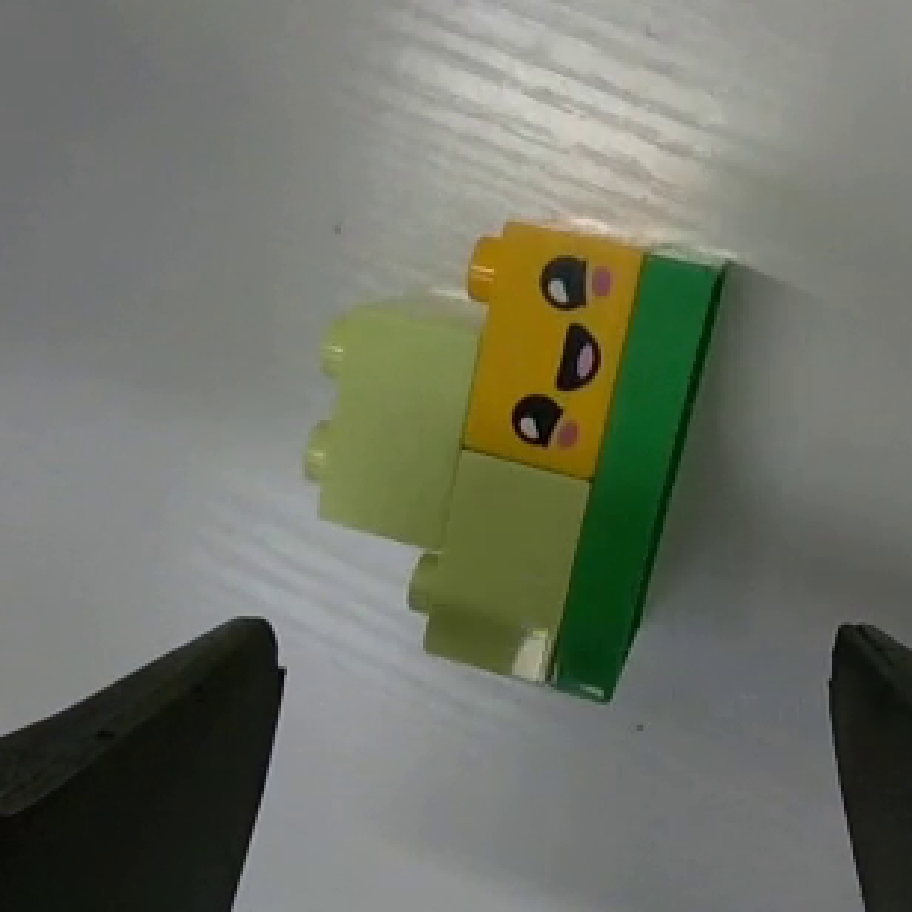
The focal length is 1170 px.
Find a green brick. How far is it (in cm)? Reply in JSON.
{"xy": [401, 359], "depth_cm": 16.0}
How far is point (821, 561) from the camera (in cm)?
18.8
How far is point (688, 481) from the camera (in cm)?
18.9
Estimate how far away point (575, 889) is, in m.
0.210
